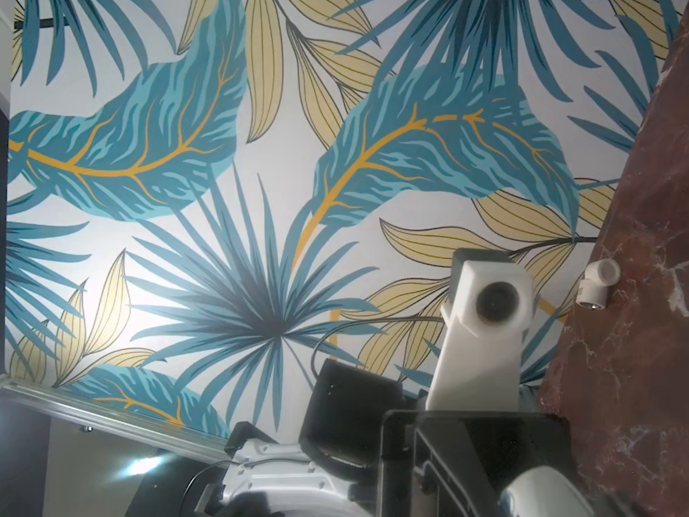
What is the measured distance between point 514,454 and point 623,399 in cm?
32.5

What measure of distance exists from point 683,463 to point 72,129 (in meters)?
0.91

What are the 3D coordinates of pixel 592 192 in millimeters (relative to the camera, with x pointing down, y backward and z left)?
(-103, -613, -408)

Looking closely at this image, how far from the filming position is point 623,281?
0.47m

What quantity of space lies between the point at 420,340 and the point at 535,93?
42.8 cm

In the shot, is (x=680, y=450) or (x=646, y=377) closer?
(x=680, y=450)

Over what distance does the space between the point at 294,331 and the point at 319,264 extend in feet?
0.42

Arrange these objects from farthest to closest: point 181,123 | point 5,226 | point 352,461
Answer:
point 5,226
point 181,123
point 352,461

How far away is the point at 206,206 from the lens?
0.74m

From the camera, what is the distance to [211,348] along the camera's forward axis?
31.48 inches

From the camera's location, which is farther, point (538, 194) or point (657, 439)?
point (538, 194)

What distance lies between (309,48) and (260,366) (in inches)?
20.07

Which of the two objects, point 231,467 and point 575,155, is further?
point 575,155

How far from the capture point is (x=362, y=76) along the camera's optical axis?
0.65 metres

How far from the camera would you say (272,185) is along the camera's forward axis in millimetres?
712

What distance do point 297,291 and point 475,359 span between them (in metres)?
0.56

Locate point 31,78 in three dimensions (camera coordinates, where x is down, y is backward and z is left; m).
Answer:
(-0.253, -0.746, 0.462)

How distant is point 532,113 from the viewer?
24.02 inches

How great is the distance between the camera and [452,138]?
642 millimetres

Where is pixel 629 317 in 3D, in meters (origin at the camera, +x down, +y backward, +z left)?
(0.065, -0.431, -0.341)

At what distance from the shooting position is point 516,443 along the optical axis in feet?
0.60

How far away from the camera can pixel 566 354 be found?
56.7 centimetres

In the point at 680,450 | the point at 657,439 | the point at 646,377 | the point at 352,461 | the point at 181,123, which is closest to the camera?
the point at 352,461
